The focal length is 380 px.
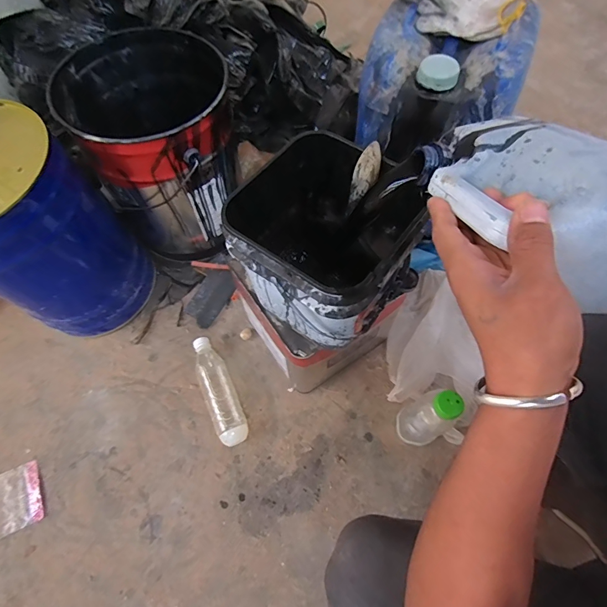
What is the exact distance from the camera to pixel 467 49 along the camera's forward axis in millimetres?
660

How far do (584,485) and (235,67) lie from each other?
2.910ft

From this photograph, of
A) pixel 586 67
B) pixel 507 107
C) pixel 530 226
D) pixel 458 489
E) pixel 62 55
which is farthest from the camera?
pixel 586 67

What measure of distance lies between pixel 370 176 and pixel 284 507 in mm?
575

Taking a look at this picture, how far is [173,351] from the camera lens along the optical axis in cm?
81.2

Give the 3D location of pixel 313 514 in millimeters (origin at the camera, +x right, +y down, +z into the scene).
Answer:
(17, 376, 681)

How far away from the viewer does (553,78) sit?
3.887 ft

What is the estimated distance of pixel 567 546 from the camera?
2.120 feet

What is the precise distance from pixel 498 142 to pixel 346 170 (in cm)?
23.2

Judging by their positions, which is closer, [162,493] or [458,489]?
[458,489]

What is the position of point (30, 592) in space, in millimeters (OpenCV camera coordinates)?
(-450, 477, 631)

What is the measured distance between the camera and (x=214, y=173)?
70.2 cm

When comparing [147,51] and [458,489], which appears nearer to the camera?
[458,489]

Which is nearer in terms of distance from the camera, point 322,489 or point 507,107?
point 507,107

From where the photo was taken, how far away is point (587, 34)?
4.227 ft

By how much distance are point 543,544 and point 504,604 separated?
518 mm

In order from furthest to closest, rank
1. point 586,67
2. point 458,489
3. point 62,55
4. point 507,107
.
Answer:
point 586,67
point 62,55
point 507,107
point 458,489

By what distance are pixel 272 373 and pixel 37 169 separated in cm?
52.3

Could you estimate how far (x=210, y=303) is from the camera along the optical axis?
0.847 meters

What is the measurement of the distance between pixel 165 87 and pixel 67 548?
2.924 feet

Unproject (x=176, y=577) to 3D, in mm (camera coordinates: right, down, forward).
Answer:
(-211, 458, 639)

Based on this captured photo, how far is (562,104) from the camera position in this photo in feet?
3.738

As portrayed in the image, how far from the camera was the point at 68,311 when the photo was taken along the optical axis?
0.717m
